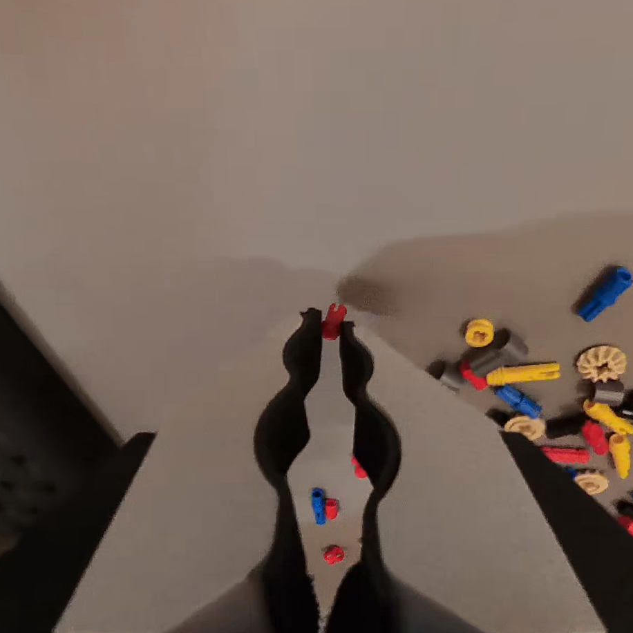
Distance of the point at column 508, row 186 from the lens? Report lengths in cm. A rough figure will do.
13 centimetres

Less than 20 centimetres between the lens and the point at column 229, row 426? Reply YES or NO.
YES

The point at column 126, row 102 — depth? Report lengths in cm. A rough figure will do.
14 centimetres

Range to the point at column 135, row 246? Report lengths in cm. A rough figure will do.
17 centimetres

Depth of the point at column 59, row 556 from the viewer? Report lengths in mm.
71 millimetres

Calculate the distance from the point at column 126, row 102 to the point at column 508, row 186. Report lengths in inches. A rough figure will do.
4 inches

